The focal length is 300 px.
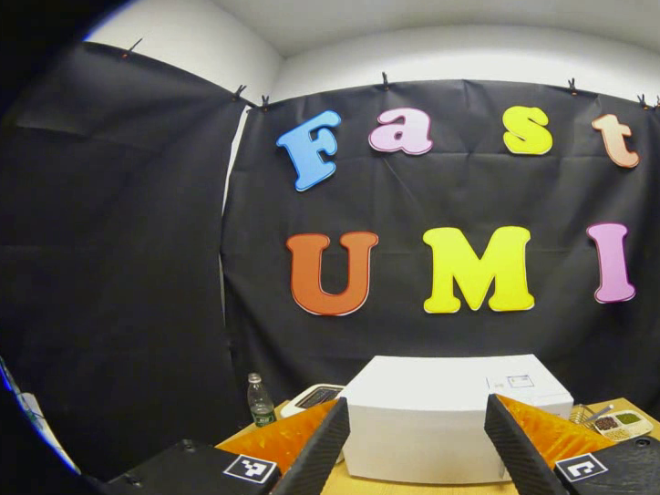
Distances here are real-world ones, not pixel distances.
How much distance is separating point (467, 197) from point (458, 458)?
78.4cm

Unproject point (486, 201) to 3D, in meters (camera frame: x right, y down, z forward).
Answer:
(0.462, -0.167, 0.780)

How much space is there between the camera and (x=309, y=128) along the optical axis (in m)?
1.053

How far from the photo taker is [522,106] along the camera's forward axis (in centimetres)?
79.0

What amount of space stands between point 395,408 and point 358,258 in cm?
57.5

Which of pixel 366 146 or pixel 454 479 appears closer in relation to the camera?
pixel 454 479

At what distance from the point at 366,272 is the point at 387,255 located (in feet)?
0.277

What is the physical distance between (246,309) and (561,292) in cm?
99.4

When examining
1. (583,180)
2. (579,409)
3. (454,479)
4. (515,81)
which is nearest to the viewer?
(454,479)

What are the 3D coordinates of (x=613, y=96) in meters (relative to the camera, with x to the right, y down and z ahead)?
(1.127, -0.843, 0.642)

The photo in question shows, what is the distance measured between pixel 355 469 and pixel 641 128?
155.4 centimetres

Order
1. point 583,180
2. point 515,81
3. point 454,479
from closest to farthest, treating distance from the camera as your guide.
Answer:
1. point 454,479
2. point 583,180
3. point 515,81

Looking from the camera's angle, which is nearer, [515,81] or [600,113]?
[600,113]

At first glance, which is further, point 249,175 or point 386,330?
point 249,175

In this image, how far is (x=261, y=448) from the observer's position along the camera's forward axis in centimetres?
8.9

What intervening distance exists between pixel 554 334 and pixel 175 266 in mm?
1184

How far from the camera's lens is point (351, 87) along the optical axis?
104.9 centimetres

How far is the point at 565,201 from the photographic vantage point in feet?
2.196

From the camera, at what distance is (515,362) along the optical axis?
0.467 metres

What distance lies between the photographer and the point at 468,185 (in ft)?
2.647

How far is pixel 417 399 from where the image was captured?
0.370 m

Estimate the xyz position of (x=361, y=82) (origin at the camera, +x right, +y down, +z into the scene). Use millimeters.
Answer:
(70, -793, 1055)

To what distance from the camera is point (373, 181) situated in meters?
0.930
